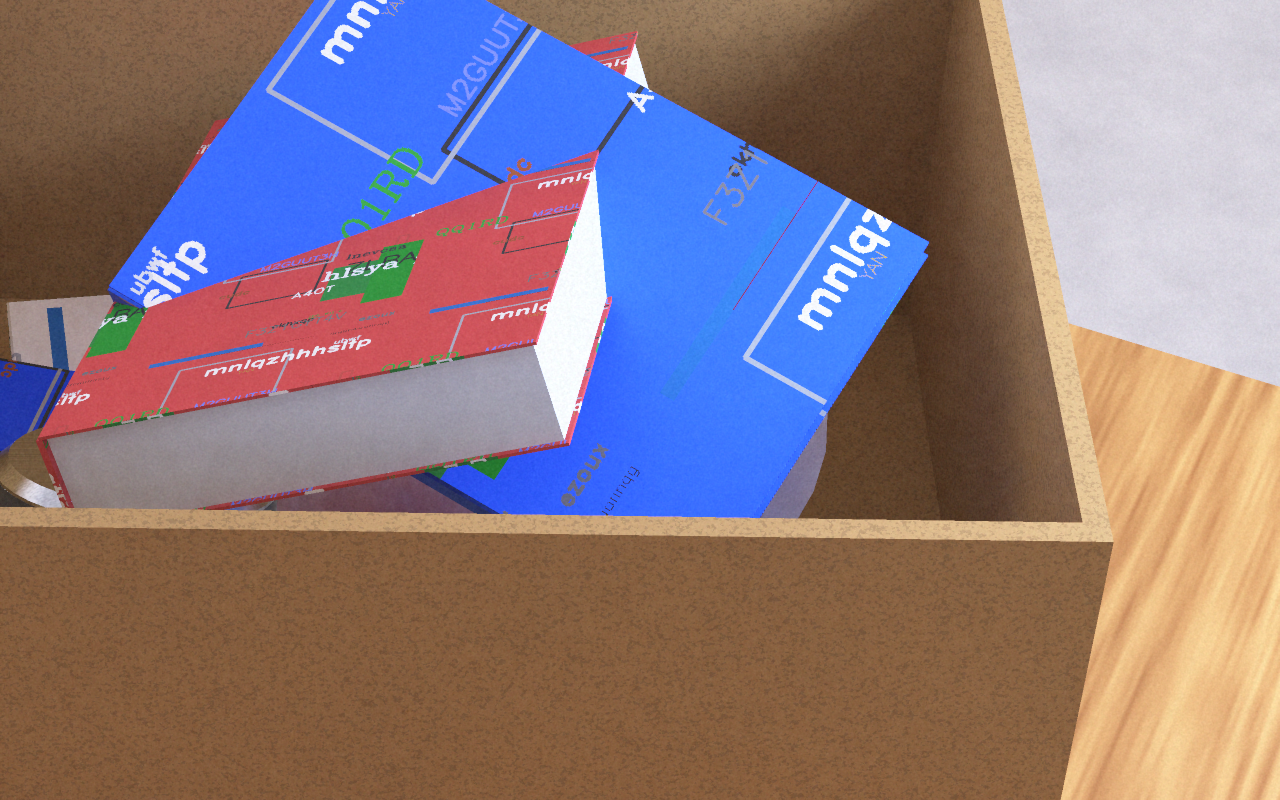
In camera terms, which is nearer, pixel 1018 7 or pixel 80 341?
pixel 80 341

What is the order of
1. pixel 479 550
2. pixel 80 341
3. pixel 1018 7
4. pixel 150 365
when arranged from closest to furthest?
pixel 479 550 → pixel 150 365 → pixel 80 341 → pixel 1018 7

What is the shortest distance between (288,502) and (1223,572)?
31.7 centimetres

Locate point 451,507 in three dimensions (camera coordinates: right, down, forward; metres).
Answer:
(-0.059, 0.034, 1.132)

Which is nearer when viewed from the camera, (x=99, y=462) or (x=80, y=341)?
(x=99, y=462)

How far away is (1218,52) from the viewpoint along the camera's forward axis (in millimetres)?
2567

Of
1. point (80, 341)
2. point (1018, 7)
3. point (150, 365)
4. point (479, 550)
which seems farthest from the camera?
point (1018, 7)

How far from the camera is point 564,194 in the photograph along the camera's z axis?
41.69 inches

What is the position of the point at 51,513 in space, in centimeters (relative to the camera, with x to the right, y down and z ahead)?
(-15.6, 3.0, 95.0)

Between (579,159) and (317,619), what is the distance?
183 mm

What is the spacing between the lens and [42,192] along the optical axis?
1242 millimetres

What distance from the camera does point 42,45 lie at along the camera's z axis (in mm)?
1200

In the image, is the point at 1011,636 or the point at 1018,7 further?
the point at 1018,7

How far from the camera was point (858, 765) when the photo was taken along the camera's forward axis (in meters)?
1.022

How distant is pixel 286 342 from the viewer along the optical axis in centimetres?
102.0

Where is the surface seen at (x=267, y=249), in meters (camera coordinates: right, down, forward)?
(-0.112, -0.045, 1.076)

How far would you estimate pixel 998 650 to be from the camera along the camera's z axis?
993mm

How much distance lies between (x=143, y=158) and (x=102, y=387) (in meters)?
0.222

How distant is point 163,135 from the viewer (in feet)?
4.027

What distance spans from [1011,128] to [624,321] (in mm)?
140

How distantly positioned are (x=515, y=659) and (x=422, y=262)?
5.04 inches

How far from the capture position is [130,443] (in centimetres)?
100.8

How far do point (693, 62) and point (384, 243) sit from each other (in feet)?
0.630
